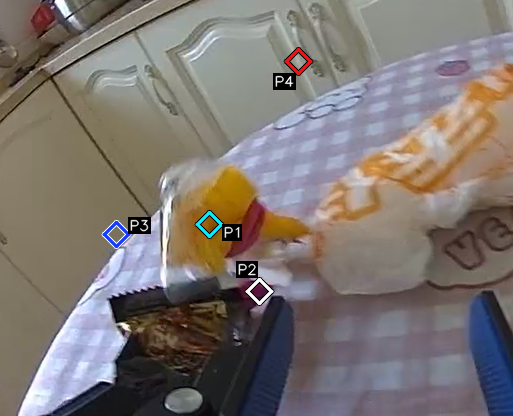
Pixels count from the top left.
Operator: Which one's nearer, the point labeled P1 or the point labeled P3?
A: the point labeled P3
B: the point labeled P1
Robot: B: the point labeled P1
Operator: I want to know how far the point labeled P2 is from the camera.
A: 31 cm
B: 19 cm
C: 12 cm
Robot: B: 19 cm
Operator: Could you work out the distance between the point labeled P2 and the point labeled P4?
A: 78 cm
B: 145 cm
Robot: A: 78 cm
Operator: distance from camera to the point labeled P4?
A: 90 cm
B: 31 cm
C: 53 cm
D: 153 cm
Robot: A: 90 cm
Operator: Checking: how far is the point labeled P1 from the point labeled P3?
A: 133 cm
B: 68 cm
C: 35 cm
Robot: A: 133 cm
